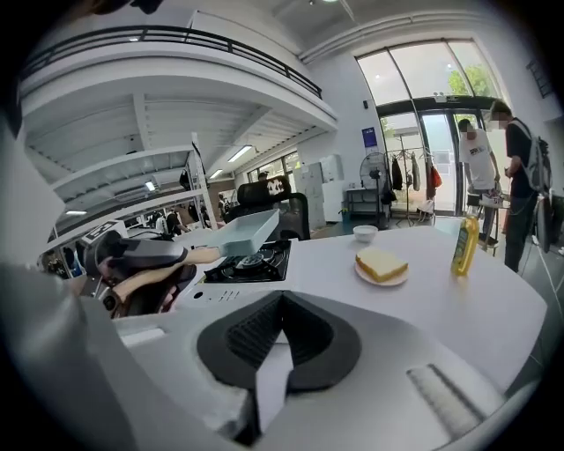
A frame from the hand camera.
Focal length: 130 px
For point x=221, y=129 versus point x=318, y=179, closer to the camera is point x=221, y=129.
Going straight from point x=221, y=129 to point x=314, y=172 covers 2.39 meters.
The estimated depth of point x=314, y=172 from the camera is 3.23 meters.
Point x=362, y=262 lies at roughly 0.33 meters from the camera.
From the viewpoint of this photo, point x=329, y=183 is 2.98 meters away.
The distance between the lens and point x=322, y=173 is 3.16 meters.
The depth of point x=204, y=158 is 3.55 meters.
